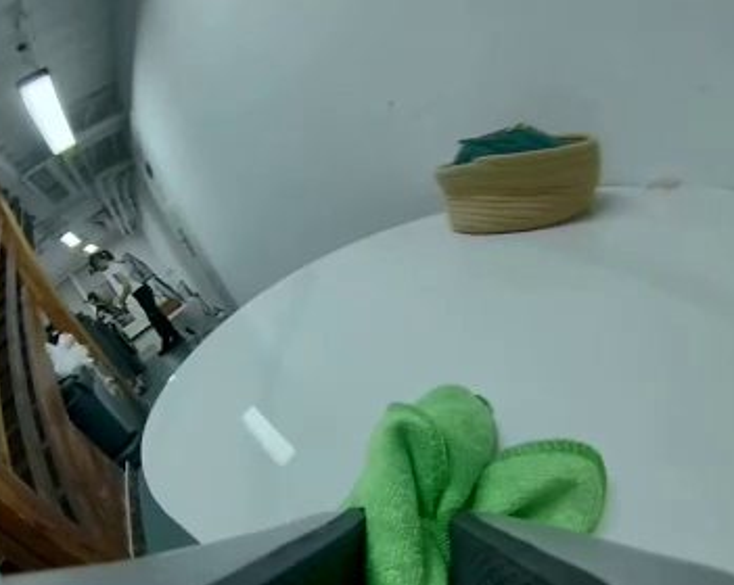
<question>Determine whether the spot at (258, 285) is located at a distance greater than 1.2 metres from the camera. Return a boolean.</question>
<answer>true</answer>
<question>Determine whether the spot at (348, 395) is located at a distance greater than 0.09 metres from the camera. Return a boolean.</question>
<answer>true</answer>
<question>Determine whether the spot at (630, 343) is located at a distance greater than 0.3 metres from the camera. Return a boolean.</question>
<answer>false</answer>
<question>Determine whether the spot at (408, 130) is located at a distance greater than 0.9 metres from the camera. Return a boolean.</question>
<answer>false</answer>
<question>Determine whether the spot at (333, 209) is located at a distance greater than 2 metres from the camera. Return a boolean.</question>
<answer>false</answer>
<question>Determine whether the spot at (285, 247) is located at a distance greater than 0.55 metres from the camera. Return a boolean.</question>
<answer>true</answer>
